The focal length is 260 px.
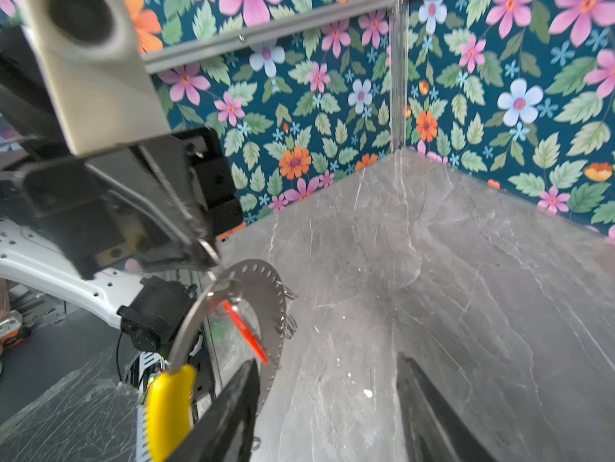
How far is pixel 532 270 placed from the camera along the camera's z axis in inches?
17.30

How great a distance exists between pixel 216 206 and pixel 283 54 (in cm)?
58.3

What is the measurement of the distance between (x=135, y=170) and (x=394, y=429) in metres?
0.39

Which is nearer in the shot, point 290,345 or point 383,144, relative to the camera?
point 290,345

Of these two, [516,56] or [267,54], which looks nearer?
[516,56]

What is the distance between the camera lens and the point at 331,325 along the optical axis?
0.46m

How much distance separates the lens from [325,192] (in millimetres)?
756

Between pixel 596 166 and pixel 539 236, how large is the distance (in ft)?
0.50

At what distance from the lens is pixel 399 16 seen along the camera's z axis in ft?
2.19

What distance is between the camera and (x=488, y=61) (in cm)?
53.4

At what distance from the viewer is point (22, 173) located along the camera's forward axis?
4.96 inches

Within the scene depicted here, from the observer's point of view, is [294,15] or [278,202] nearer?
[294,15]

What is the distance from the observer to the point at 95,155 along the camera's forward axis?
137 mm

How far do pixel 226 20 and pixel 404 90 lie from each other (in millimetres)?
530

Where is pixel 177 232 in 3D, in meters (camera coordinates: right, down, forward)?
(-0.053, 0.000, 0.111)

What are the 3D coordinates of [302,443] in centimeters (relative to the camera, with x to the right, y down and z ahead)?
(-0.5, 26.5, 35.5)

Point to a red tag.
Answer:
(246, 332)

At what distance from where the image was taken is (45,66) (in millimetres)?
123
